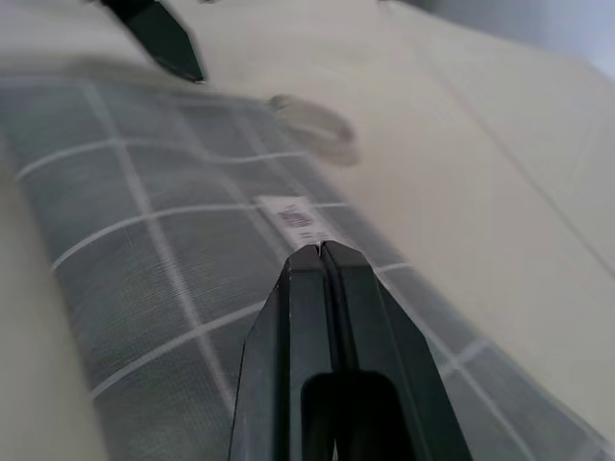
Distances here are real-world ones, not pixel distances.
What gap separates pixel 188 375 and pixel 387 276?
0.288ft

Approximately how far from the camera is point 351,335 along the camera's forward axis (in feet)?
0.202

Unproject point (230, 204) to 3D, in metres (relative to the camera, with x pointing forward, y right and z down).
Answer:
(0.150, -0.029, -0.010)

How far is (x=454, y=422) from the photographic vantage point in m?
0.056

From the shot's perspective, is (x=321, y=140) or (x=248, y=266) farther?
(x=321, y=140)

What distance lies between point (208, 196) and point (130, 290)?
4.9 cm

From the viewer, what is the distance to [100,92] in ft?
0.588

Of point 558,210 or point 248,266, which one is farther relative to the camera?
point 558,210

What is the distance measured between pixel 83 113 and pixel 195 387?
0.127m

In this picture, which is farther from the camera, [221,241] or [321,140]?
[321,140]

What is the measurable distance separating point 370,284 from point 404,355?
14 millimetres

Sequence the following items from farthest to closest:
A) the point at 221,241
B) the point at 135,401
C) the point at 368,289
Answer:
the point at 221,241 → the point at 135,401 → the point at 368,289

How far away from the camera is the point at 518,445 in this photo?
118 mm

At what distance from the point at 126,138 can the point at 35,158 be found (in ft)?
0.112

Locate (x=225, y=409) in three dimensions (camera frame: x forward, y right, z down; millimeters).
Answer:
(96, -20, 46)

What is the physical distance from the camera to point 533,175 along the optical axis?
0.314 meters

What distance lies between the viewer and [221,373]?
3.98 inches

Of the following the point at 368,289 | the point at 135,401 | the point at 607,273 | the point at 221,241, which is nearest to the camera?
the point at 368,289

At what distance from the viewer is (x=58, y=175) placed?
0.454 feet

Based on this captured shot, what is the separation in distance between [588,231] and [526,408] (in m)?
0.203

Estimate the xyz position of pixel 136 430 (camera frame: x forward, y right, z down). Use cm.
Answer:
(9.3, -4.1, 5.0)

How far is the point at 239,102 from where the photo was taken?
0.242 metres

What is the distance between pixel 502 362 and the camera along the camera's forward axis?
14.4 centimetres
